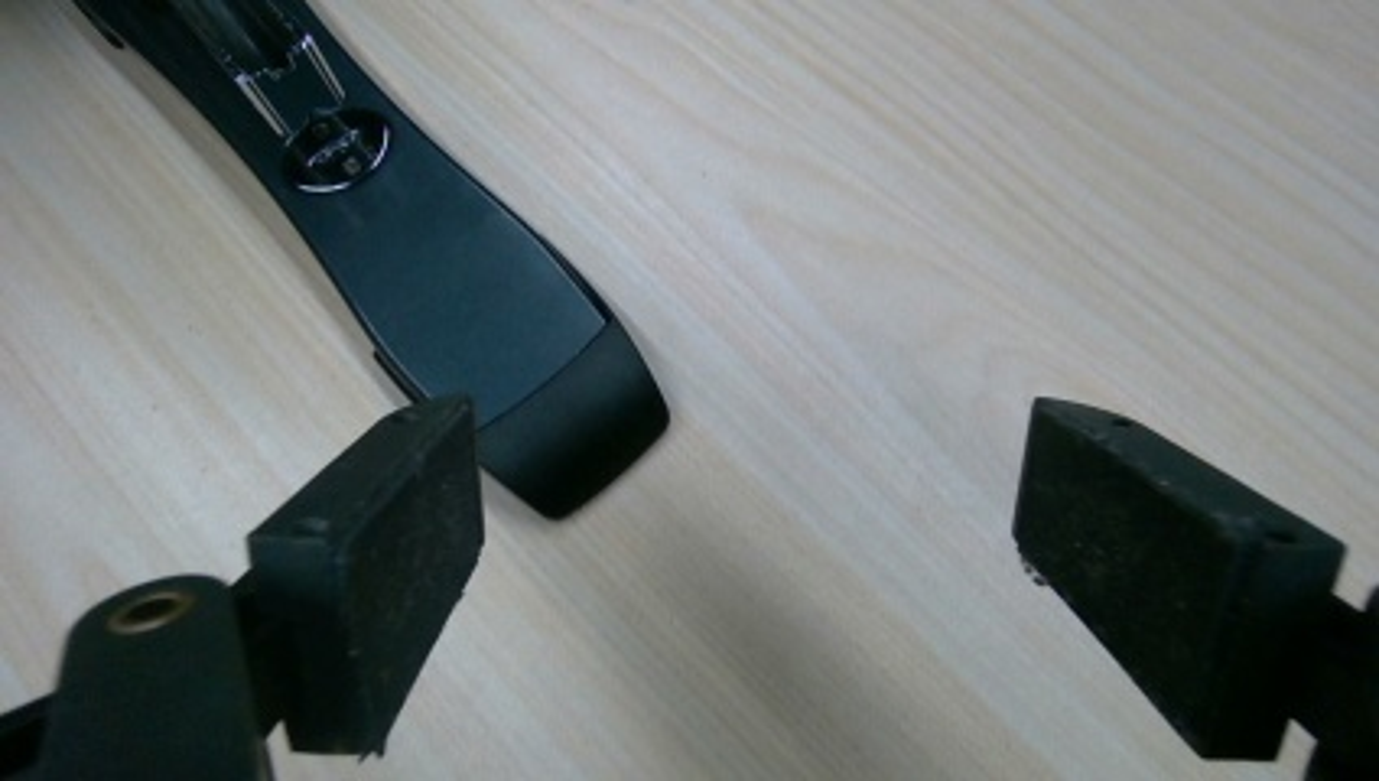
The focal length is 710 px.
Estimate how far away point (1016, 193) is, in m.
0.200
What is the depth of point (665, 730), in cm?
15.5
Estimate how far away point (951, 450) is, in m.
0.176
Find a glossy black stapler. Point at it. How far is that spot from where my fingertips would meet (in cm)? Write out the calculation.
Where the fingertips would meet: at (744, 431), depth ≈ 11.2 cm
Glossy black stapler: at (489, 327), depth ≈ 16.7 cm
Ahead = object depth − fingertip depth = 16.7 − 11.2 = 5.5 cm
Right of the fingertips ≈ -5.6 cm
Down from the fingertips ≈ -2.1 cm
Straight-line distance = √(ahead² + right² + down²) = √(5.5² + (-5.6)² + (-2.1)²) = 8.1 cm
